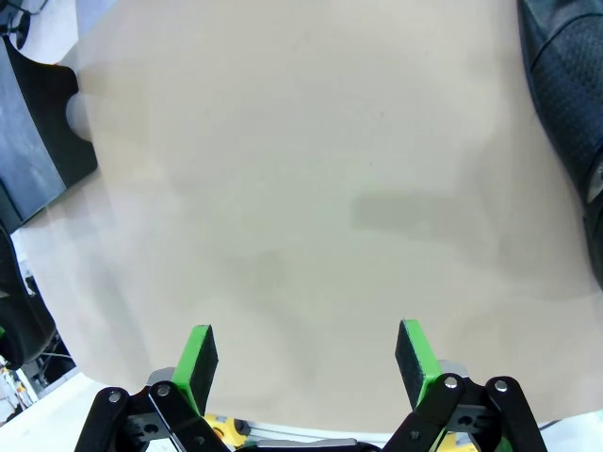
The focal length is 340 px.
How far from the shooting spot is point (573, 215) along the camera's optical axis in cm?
20.5

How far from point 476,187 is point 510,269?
74 millimetres

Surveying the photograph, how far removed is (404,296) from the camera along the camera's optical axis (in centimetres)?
28.5

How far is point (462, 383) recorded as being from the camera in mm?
84

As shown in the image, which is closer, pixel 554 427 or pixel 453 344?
pixel 453 344

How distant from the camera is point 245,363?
39.4 centimetres

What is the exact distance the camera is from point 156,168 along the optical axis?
35.5 cm

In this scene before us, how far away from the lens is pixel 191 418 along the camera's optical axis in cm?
7.7

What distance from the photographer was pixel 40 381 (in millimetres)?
2356

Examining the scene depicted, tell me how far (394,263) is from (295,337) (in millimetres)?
138

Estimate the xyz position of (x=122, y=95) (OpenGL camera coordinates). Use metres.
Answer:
(-0.214, 0.165, -0.346)

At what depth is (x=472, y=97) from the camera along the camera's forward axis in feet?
0.70

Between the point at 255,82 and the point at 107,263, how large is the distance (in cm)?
35.4

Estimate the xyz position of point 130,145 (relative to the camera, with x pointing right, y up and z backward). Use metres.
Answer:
(-0.204, 0.105, -0.363)

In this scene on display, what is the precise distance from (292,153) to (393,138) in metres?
0.09

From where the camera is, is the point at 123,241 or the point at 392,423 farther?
the point at 123,241

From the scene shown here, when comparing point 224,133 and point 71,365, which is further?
point 71,365
